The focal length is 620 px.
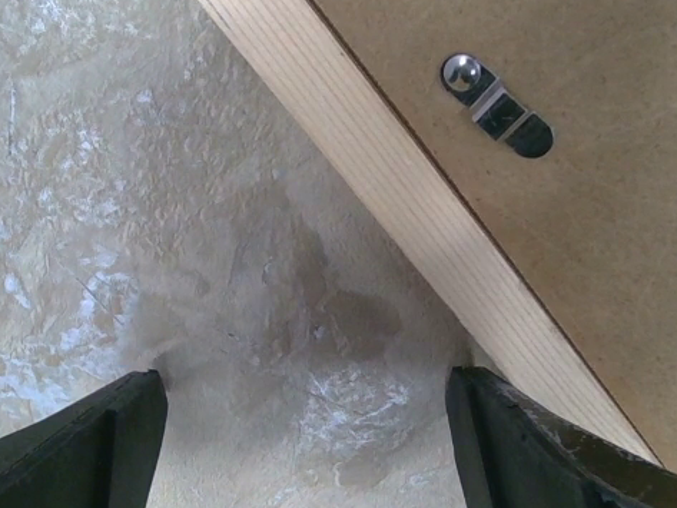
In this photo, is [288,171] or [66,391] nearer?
[288,171]

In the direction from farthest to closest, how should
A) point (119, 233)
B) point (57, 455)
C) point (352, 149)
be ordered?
point (119, 233)
point (352, 149)
point (57, 455)

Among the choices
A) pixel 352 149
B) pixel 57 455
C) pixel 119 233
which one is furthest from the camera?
pixel 119 233

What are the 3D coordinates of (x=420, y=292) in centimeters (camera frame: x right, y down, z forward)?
(1.9, 0.9, 14.2)

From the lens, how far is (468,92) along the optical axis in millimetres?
124

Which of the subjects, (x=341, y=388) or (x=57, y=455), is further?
(x=341, y=388)

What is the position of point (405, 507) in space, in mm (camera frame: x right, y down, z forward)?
(18, 69, 163)

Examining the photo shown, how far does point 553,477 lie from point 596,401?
0.200 ft

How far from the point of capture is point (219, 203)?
0.136 meters

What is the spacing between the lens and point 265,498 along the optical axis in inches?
6.45

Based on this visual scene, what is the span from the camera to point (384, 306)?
14.3cm

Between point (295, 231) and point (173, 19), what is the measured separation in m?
0.050

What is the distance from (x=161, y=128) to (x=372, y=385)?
7.7cm

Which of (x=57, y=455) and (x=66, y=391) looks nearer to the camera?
(x=57, y=455)

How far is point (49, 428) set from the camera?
0.102 metres

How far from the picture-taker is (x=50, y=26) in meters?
0.125

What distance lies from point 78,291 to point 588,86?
121 millimetres

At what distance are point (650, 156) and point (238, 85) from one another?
0.284 feet

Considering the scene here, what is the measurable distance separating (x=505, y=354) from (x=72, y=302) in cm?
10.1

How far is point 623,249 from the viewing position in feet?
0.441

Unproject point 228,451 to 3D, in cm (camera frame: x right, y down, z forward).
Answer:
(-2.9, 5.2, 15.9)

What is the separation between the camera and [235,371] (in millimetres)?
150

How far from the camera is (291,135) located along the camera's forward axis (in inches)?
5.15
